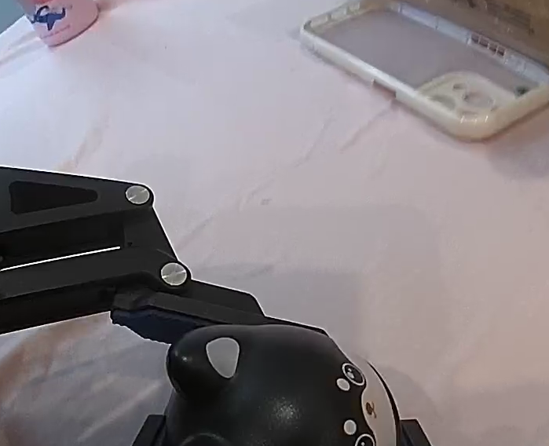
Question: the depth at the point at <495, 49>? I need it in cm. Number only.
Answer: 24.5

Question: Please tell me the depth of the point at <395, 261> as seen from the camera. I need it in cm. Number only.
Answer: 18.1

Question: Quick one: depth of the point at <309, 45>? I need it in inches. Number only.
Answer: 11.7

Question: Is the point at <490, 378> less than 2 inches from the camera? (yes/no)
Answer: No.

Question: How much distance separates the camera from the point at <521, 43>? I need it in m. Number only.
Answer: 0.213

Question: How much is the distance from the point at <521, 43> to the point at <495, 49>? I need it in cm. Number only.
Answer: 3.3

